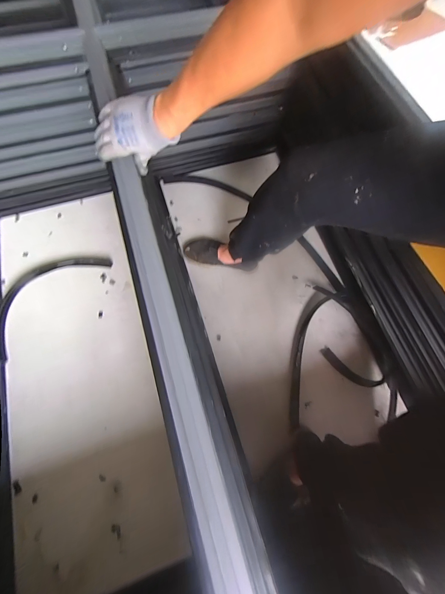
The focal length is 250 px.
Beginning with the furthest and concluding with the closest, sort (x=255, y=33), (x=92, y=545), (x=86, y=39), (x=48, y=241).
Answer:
(x=48, y=241)
(x=92, y=545)
(x=86, y=39)
(x=255, y=33)

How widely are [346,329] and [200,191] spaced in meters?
0.722

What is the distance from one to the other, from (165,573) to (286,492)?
33.5 cm

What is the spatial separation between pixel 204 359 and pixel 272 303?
0.311 m

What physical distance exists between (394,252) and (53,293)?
99.4 cm

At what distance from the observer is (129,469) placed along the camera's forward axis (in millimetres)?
717

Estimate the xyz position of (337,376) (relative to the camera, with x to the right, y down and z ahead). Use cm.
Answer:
(35.9, 24.3, 79.8)

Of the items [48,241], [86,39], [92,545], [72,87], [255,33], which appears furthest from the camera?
[48,241]

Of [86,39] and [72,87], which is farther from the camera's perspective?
[72,87]

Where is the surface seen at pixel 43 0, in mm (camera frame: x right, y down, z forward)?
(-808, -1346, 1080)

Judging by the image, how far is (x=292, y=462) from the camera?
0.756 meters

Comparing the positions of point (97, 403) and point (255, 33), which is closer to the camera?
point (255, 33)

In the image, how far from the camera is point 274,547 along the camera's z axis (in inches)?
22.76

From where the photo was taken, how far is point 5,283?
0.853m

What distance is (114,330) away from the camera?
81.1 centimetres

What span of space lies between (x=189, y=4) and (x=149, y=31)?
3.415 ft

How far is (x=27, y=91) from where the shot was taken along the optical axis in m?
0.593

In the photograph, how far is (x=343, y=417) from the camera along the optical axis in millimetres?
740

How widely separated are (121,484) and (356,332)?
0.803 metres

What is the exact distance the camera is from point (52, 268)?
855 millimetres

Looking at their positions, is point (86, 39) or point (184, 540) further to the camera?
point (184, 540)

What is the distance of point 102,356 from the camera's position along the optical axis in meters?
0.787

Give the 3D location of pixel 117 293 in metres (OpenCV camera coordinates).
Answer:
(-0.344, -0.017, 0.850)
